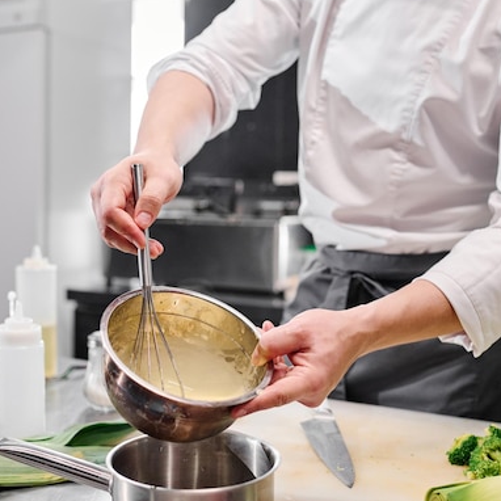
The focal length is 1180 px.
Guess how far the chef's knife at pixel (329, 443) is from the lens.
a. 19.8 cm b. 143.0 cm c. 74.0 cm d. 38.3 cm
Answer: b
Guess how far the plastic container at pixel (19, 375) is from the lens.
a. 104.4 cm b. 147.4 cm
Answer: b
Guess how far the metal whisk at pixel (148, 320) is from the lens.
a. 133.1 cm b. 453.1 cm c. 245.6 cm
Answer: a
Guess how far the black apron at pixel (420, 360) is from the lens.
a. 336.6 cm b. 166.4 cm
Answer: b
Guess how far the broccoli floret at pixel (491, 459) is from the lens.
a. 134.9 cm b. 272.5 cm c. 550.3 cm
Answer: a
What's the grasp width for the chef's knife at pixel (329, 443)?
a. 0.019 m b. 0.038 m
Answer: b
